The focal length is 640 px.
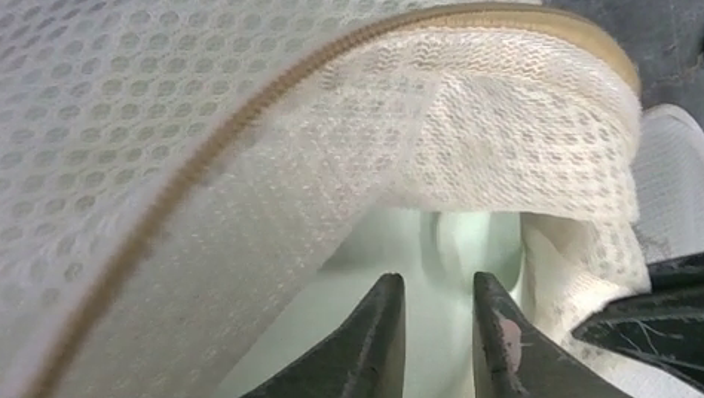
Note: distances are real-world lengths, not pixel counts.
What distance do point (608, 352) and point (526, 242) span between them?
1.56 inches

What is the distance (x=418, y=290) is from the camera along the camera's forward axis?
16.7 cm

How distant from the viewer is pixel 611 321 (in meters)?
0.155

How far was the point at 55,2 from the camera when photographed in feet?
0.425

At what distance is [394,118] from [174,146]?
40 millimetres

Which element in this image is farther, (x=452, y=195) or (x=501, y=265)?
(x=501, y=265)

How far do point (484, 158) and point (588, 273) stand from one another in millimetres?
44

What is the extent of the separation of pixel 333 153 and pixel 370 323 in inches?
1.28

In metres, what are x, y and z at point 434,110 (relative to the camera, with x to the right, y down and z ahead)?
(0.017, -0.018, 0.129)

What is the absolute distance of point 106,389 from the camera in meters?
0.112

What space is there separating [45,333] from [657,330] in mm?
133

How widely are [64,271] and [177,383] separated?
2.7 centimetres

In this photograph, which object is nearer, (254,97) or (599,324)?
(254,97)

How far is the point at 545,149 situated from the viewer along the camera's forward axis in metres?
0.132

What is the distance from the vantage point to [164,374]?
0.116 metres

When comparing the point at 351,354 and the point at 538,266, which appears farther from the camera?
the point at 538,266

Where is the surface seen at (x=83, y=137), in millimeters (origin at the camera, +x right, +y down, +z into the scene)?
(-46, -11, 119)

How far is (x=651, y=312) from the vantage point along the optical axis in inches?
5.88

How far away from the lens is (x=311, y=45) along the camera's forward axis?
12.1 centimetres

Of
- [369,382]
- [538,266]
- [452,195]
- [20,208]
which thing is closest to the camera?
[369,382]

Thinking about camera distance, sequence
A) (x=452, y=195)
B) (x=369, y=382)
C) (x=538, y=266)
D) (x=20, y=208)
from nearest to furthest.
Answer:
(x=369, y=382) → (x=20, y=208) → (x=452, y=195) → (x=538, y=266)

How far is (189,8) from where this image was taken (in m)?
0.123

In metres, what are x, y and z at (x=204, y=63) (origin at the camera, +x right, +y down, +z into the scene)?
(-0.026, -0.024, 0.121)
